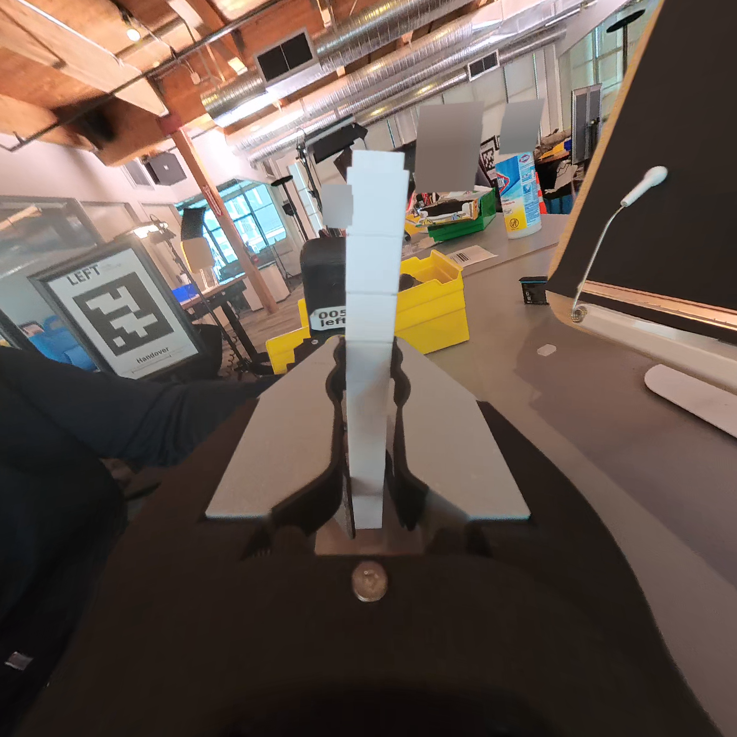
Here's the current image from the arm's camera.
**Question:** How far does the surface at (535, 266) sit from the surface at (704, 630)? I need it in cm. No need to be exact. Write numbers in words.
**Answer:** fifty-nine centimetres

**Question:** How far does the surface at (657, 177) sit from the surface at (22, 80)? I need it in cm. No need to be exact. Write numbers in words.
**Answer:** five hundred sixty-five centimetres

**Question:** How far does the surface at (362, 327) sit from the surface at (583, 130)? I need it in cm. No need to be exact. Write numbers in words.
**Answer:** two hundred twelve centimetres

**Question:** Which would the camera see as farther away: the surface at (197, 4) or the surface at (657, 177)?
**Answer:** the surface at (197, 4)

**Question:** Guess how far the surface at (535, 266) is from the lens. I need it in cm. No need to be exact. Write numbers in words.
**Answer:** sixty centimetres

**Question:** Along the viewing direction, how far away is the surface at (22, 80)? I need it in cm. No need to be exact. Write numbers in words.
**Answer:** three hundred twenty-two centimetres

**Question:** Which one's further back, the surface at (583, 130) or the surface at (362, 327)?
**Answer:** the surface at (583, 130)

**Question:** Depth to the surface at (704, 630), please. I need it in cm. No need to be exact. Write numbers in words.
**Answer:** thirteen centimetres

